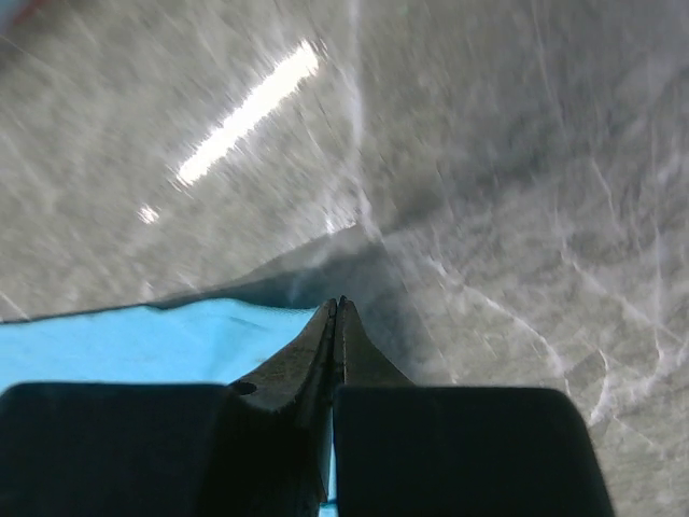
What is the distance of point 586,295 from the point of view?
0.16 meters

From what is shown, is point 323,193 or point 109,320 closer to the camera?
point 323,193

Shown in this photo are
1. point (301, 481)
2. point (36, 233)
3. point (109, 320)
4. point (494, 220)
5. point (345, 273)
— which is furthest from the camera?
point (109, 320)

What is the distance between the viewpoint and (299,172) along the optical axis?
157mm

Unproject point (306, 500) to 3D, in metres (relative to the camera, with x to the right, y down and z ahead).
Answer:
(-0.008, 0.043, 0.074)

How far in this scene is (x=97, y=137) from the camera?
6.49 inches

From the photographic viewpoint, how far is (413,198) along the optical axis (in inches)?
6.06

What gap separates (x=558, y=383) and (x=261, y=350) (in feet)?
0.47

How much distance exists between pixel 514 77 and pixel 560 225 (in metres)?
0.06

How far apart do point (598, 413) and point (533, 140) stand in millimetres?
140

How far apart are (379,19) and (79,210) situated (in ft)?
0.51

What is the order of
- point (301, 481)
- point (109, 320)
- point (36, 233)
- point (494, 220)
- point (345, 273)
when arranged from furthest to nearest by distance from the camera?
point (109, 320) > point (36, 233) > point (345, 273) > point (494, 220) > point (301, 481)

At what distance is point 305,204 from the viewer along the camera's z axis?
16.4 cm

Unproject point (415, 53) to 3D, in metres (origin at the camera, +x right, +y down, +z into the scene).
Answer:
(0.019, -0.061, 0.127)

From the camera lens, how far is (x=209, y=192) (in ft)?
0.56

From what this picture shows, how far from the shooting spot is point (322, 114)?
14.3 cm

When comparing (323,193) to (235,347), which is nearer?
(323,193)

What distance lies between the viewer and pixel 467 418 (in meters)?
0.03

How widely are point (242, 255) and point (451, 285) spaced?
90 mm

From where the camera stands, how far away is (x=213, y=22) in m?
0.13

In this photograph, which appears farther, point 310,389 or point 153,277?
point 153,277

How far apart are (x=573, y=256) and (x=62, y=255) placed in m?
0.23

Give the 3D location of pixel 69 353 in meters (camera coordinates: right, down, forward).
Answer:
(-0.172, 0.059, 0.254)
